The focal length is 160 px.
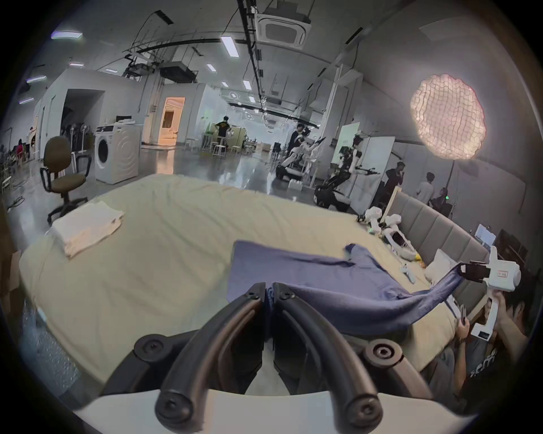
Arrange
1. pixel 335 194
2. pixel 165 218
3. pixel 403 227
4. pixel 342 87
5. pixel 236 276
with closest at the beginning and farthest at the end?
1. pixel 236 276
2. pixel 165 218
3. pixel 403 227
4. pixel 335 194
5. pixel 342 87

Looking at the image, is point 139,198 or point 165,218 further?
point 139,198

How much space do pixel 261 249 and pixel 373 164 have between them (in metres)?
3.253

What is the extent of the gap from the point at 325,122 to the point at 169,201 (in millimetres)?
6288

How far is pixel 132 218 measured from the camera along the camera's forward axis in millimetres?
443

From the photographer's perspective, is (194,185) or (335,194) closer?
(194,185)

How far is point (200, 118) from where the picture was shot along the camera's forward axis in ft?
18.275

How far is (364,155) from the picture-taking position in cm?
311.4

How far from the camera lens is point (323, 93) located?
5.465 m

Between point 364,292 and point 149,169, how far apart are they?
11.837 feet

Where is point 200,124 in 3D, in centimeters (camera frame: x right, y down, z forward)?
(-307.0, -401.1, 571.4)

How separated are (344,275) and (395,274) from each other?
34.9 cm

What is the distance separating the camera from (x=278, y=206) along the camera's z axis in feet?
3.086

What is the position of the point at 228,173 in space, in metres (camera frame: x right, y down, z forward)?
(-0.998, -1.005, 3.519)

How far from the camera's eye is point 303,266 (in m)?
0.495

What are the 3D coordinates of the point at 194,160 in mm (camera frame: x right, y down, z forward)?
(-2194, -1605, 4001)

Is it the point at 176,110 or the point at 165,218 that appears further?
the point at 176,110

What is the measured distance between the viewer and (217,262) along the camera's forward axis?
0.411m

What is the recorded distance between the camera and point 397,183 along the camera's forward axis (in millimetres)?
3605

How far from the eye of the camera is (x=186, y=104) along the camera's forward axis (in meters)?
5.068

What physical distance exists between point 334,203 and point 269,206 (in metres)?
2.133

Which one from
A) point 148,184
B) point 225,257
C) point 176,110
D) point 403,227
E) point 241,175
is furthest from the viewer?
point 176,110

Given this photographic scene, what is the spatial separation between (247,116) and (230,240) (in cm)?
759.1
